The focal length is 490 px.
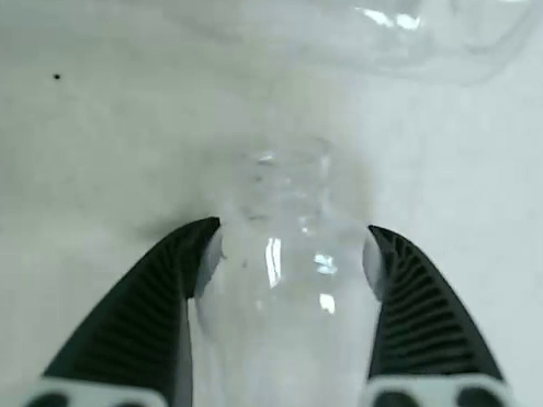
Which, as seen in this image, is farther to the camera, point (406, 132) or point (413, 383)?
point (406, 132)

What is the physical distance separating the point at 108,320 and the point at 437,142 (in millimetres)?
92

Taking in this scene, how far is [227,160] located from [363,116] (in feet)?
0.13

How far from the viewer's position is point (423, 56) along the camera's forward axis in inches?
5.04

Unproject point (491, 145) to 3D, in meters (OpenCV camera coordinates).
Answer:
(0.060, -0.016, 0.133)

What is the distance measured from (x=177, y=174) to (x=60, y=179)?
3.0 cm

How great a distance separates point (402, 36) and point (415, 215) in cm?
5.0

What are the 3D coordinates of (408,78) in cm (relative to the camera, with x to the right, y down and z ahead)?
(3.6, -3.3, 12.8)

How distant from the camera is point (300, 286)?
0.15m

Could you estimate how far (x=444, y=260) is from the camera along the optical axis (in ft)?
0.48

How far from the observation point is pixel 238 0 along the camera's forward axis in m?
0.12

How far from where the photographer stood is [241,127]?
133 mm

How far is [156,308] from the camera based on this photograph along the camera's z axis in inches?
4.04

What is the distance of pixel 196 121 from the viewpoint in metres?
0.13

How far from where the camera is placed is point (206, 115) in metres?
0.13

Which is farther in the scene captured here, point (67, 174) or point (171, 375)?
point (67, 174)
